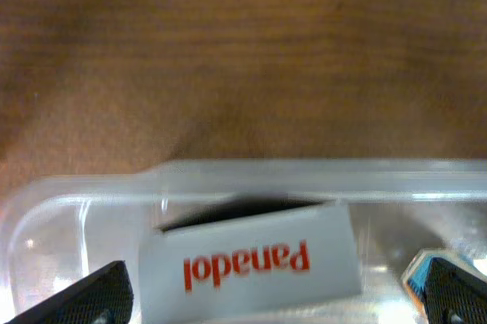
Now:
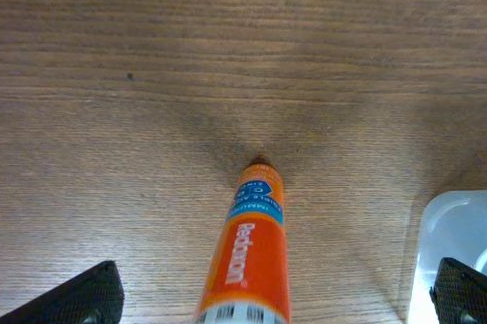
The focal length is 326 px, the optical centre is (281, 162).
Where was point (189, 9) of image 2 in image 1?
out of view
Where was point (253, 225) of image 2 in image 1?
out of view
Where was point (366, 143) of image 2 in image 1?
[78, 112]
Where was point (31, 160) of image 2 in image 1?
out of view
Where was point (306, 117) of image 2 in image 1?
[8, 85]
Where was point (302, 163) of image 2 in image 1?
[11, 136]
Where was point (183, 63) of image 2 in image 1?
out of view
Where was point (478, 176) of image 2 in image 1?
[207, 147]
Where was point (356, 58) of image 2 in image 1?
[52, 21]
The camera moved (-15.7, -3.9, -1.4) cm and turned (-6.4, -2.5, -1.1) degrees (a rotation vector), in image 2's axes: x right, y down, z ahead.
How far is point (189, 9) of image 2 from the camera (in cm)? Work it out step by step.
Match in image 1: out of view, so can't triangulate
Estimated depth ≈ 17.7 cm
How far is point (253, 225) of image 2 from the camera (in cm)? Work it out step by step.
Match in image 1: out of view, so can't triangulate
Estimated depth ≈ 11.9 cm
